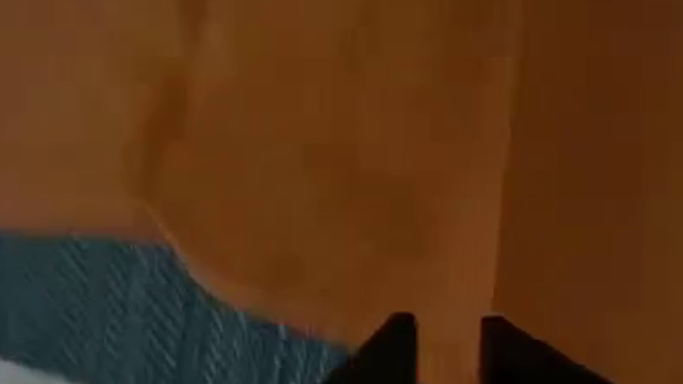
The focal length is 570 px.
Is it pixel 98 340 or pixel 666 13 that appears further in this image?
pixel 98 340

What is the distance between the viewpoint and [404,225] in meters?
0.154

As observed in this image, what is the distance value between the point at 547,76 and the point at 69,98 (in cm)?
13.5

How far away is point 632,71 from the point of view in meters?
0.131

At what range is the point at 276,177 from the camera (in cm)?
16.2

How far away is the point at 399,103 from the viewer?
151mm

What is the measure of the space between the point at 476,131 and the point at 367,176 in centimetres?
3.1

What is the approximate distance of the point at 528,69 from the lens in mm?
140

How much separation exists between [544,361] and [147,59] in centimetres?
13.6

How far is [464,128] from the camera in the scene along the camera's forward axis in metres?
0.146

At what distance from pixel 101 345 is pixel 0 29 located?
3.90 inches

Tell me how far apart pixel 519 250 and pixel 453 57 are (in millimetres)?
52

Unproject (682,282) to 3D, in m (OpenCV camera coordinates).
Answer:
(0.084, 0.022, 0.133)

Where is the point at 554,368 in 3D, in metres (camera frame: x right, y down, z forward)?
(0.030, 0.025, 0.077)

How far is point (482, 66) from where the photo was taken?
5.63 inches

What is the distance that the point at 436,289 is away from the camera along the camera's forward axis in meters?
0.152

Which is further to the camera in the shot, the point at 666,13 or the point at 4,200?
the point at 4,200

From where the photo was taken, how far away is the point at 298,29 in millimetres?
156

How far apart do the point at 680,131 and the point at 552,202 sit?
0.034 metres

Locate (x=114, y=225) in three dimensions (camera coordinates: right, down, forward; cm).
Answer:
(-6.7, 1.0, 17.7)
